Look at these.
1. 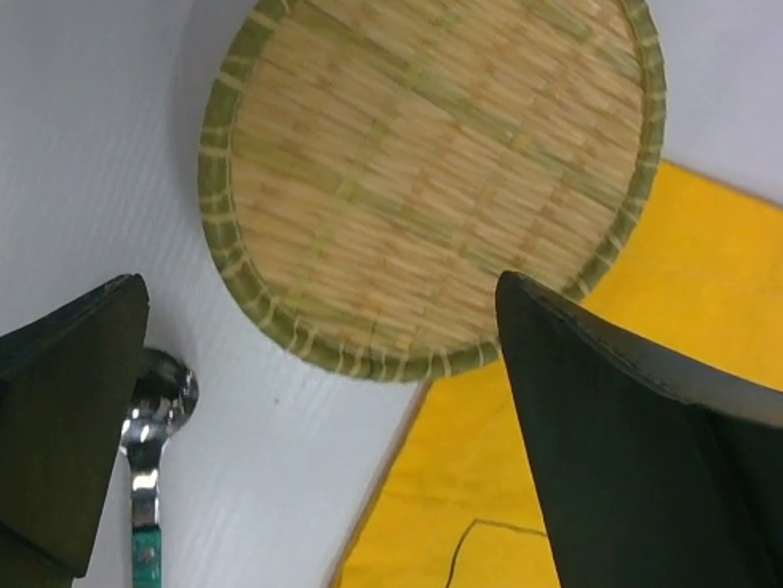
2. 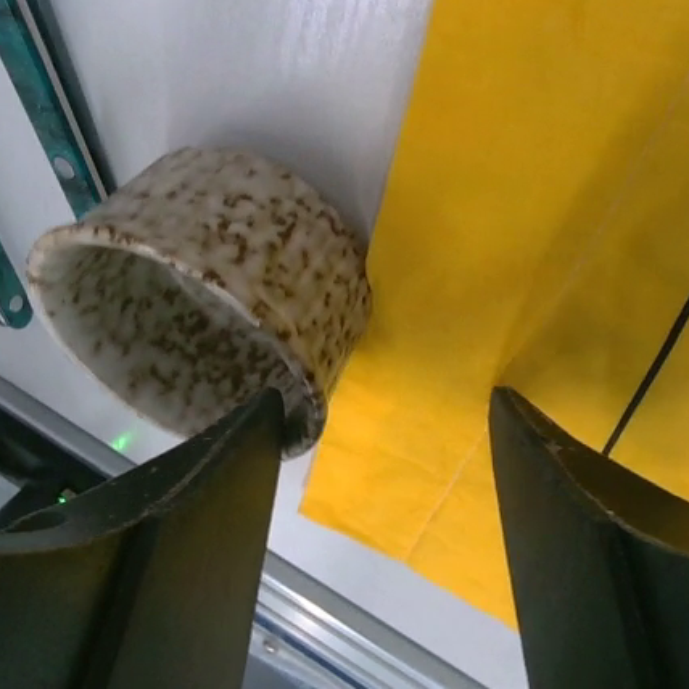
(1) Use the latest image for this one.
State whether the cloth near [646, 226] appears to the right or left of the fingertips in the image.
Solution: right
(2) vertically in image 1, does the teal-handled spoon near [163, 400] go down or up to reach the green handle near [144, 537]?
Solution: down
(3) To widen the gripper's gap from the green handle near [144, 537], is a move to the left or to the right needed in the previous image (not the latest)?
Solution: right
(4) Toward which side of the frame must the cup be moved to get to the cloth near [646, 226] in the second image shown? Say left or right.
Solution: right
